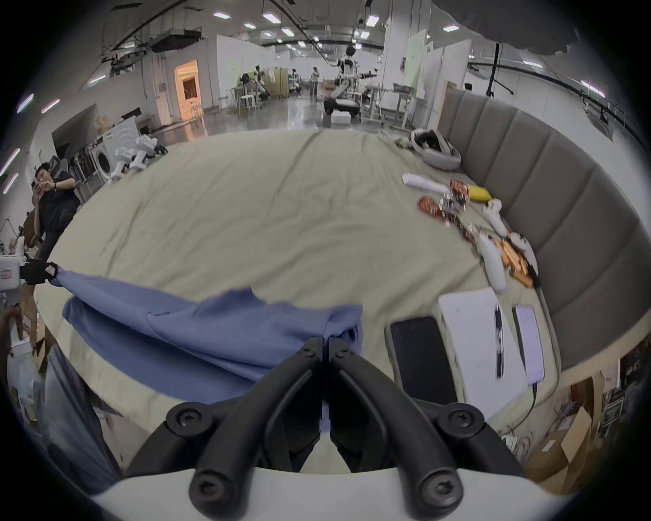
Taking depth into account, the spot at (466, 197) and the spot at (400, 297) are 43.0 cm apart.
The estimated depth of the spot at (194, 357) from the camera is 18.5 cm.
From where the picture was taken, the spot at (488, 196) is about 45.0 cm away.
The estimated distance from the spot at (488, 196) to the spot at (383, 192) is 37.8 cm.
The image puts the spot at (466, 197) at a depth of 45.2 cm.
The distance from the camera to the spot at (184, 121) is 397.6 cm.
Of the pair the spot at (281, 311) and the spot at (383, 192), the one farther out is the spot at (383, 192).
